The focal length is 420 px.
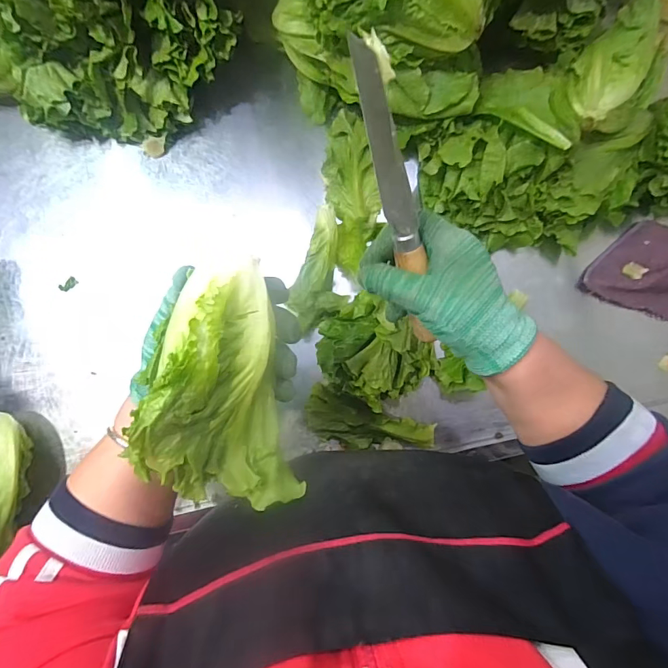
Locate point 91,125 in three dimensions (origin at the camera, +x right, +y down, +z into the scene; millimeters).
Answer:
(-270, -232, 464)

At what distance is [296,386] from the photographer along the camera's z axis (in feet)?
1.58

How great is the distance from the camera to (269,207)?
495mm

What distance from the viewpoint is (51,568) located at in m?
0.27

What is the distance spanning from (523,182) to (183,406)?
41.5 cm

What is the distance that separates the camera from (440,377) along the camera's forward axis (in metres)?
0.46

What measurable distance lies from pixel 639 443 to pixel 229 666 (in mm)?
271

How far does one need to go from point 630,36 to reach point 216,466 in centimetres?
55.8

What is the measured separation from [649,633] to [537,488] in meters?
0.09

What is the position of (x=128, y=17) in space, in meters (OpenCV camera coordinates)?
(-0.198, -0.305, 0.402)

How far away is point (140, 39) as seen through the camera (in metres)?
0.43

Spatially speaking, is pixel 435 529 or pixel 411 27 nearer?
pixel 435 529

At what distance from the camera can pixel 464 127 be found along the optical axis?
1.493ft

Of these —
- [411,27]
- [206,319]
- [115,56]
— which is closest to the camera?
[206,319]

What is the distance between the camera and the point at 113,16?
394mm

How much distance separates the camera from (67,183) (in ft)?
1.61

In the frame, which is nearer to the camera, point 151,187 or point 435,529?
point 435,529

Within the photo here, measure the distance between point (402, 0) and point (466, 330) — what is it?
0.991 feet

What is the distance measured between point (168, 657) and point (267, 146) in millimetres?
491

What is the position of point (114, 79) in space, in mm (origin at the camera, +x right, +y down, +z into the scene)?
(-232, -270, 442)

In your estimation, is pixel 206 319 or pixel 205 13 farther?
pixel 205 13

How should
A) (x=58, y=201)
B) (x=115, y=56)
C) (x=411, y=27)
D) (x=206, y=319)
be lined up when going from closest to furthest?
(x=206, y=319) → (x=411, y=27) → (x=115, y=56) → (x=58, y=201)

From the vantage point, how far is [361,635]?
0.19 meters
